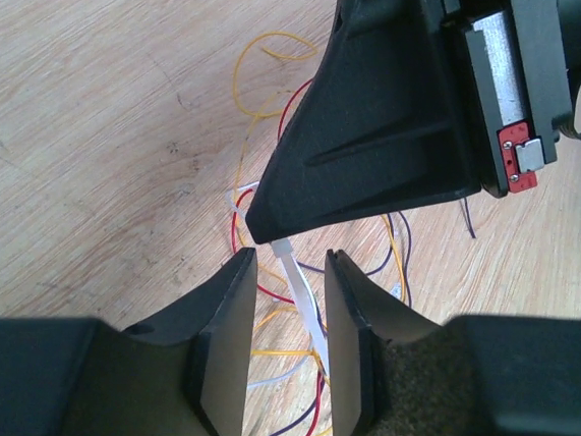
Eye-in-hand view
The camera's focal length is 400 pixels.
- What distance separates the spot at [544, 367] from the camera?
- Around 0.032 m
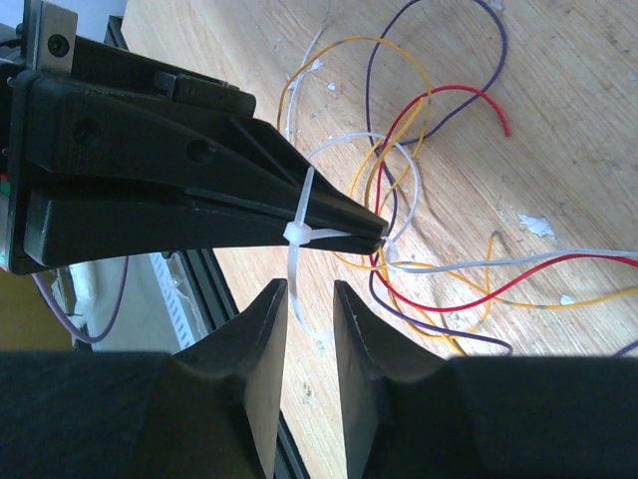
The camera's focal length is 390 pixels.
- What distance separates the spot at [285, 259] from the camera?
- Around 0.310 m
